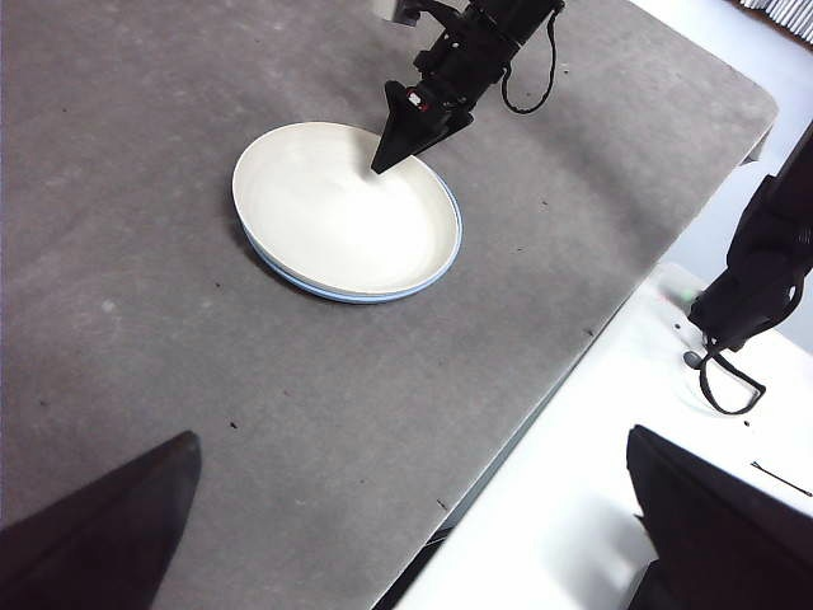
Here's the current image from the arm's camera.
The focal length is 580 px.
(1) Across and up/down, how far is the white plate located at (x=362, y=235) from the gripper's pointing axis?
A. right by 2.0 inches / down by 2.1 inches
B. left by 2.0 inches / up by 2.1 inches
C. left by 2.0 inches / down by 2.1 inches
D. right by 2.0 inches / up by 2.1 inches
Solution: C
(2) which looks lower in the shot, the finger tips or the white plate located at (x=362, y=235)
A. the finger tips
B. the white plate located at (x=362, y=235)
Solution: A
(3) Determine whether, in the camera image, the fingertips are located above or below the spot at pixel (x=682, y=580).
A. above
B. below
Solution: A
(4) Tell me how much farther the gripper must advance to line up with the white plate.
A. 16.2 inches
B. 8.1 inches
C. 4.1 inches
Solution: A
